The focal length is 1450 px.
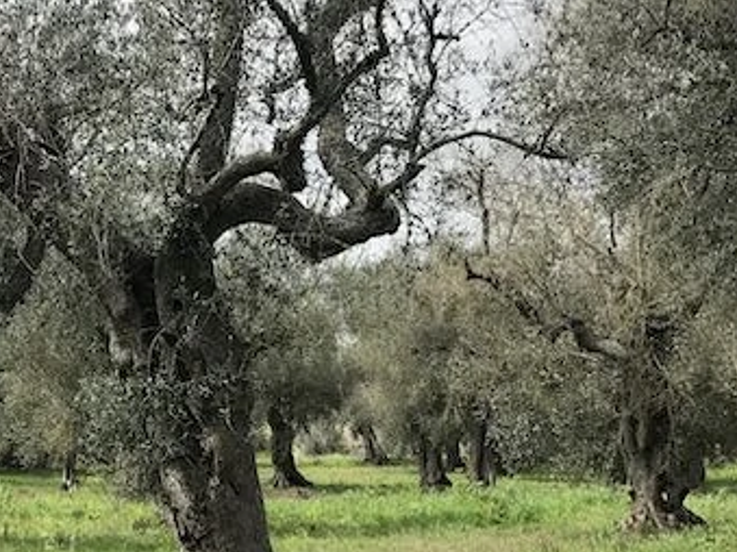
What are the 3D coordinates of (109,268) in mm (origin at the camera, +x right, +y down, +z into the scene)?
(-2616, -77, 14521)

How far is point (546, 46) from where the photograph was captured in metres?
19.3

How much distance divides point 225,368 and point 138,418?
1.10 m

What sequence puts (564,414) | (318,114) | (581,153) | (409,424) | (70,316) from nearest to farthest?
(318,114) → (581,153) → (70,316) → (564,414) → (409,424)

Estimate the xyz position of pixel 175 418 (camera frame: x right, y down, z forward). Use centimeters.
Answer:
(-196, 144, 1459)

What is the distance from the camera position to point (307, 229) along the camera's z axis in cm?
1490

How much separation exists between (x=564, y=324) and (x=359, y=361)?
1274 inches

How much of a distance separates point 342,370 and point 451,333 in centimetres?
1695

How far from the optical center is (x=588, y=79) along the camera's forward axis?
18.7m

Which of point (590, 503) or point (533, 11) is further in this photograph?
point (590, 503)

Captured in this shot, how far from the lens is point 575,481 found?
59.3 m

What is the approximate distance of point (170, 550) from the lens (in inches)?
1152

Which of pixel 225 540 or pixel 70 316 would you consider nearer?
pixel 225 540

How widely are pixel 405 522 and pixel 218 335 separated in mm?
23014

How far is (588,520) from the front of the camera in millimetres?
38016

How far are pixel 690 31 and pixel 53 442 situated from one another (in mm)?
29099

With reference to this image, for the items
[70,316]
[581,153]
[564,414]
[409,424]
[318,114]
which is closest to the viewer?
[318,114]

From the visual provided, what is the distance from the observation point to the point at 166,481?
591 inches

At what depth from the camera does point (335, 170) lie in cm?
1508

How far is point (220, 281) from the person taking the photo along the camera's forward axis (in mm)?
18202

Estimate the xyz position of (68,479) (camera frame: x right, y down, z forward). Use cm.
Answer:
(-1060, 720, 5064)

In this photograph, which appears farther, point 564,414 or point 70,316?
point 564,414

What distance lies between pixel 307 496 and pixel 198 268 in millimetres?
38278
